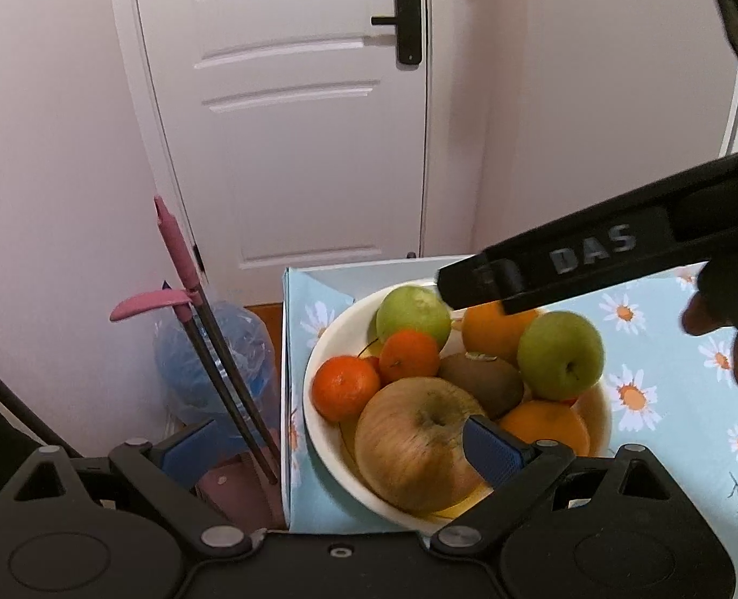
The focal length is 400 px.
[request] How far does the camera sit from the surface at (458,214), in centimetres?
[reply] It's about 134.0 centimetres away.
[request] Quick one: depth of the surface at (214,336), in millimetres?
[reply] Estimated at 496 millimetres.
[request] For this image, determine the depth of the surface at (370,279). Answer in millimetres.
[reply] Maybe 332 millimetres.
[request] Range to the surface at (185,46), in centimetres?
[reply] Its depth is about 84.4 centimetres.
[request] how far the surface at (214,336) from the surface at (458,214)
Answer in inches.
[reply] They're about 41.1 inches apart.
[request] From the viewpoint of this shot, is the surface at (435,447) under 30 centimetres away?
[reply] yes
